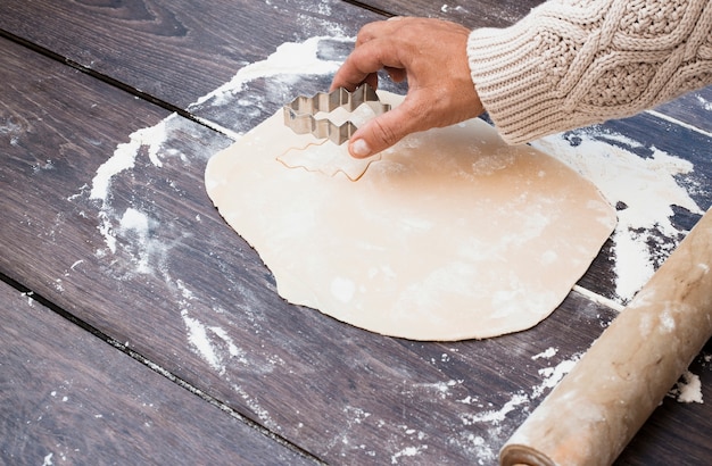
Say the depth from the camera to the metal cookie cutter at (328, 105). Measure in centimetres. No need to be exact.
102 cm

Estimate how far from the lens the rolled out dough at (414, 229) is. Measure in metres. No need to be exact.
0.96 m

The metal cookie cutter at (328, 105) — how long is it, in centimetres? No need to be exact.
9 cm

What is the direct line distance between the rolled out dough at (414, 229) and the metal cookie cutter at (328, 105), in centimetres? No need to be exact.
14 cm

